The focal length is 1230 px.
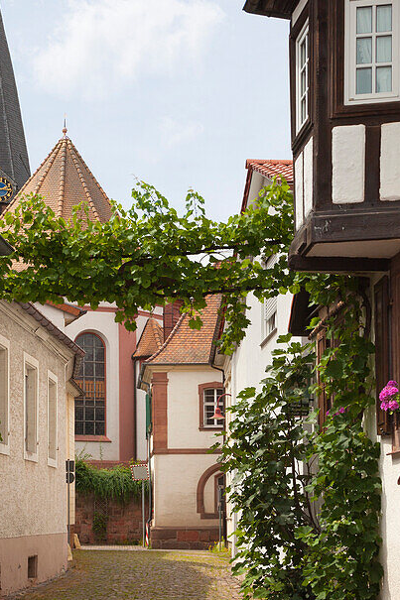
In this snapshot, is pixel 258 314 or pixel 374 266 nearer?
pixel 374 266

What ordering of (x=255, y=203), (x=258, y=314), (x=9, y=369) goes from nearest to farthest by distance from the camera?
(x=255, y=203)
(x=9, y=369)
(x=258, y=314)

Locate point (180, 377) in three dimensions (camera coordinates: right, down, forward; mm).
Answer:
(-658, 2557, 40504)

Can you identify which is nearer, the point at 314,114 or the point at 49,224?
the point at 314,114

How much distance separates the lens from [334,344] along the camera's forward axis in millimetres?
12225

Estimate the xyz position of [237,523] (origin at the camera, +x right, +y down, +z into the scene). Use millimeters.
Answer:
(411, 2445, 13468)

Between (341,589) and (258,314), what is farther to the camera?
(258,314)

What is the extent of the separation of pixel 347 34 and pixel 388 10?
363mm

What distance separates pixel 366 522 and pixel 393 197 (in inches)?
118

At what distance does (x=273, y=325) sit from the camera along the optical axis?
772 inches

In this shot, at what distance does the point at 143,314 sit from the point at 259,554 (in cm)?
4089

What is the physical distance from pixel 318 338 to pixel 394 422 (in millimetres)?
3226

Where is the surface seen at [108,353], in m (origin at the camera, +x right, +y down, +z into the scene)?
(-3.87, 2.27, 51.86)

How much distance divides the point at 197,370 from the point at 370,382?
29.4 meters

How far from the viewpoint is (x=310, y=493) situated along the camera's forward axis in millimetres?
11602

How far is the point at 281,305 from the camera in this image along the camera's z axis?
1819 centimetres

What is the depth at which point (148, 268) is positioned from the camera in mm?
12823

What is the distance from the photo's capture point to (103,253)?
42.6 ft

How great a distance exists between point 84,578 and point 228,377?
1162 cm

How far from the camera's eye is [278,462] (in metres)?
13.1

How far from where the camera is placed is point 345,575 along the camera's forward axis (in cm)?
1076

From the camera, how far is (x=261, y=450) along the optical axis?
13240 millimetres

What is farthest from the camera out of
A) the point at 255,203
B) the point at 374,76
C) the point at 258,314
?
the point at 258,314
